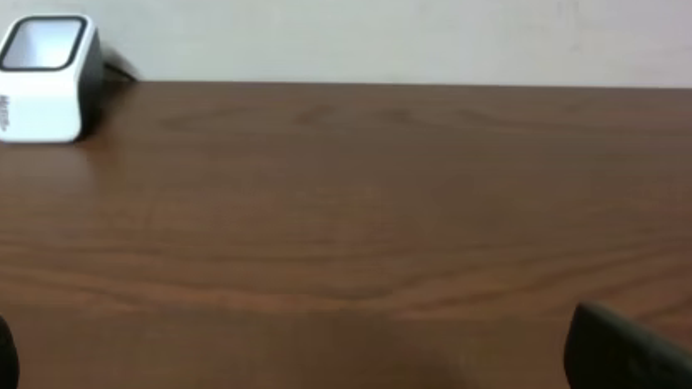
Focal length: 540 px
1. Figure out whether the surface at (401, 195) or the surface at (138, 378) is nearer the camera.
The surface at (138, 378)
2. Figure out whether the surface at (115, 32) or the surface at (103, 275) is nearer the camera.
The surface at (103, 275)
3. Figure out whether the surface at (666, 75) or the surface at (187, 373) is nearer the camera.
The surface at (187, 373)
